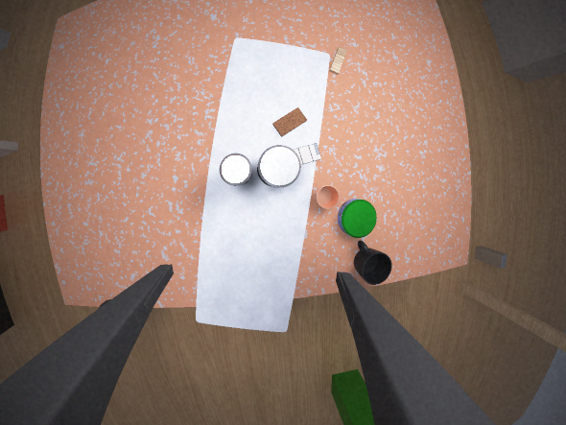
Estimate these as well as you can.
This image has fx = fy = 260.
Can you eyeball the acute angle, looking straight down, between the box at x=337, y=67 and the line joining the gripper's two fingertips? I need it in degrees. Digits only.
72
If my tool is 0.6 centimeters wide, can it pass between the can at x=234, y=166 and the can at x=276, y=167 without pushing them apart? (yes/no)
yes
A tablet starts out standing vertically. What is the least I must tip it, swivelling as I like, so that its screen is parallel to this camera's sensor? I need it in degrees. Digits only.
81
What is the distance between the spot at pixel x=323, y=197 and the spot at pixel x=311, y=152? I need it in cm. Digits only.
10.2
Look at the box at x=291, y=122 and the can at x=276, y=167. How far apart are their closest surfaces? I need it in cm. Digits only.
3.4
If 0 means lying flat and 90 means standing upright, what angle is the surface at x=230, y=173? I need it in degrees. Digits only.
0
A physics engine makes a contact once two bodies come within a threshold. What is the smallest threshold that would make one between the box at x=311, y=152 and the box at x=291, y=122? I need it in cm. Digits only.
3.4
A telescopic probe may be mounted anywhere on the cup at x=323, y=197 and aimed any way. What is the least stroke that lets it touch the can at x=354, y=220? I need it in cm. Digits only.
2.2
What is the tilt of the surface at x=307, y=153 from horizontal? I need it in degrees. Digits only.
0
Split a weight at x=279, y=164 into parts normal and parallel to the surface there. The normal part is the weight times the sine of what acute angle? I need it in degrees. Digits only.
90
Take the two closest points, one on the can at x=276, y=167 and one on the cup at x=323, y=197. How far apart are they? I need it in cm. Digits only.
5.9
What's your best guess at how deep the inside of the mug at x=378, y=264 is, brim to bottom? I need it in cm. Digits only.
5.9
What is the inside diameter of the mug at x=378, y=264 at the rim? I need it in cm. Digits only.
7.0
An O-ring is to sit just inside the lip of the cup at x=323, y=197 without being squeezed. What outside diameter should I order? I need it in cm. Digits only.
4.5
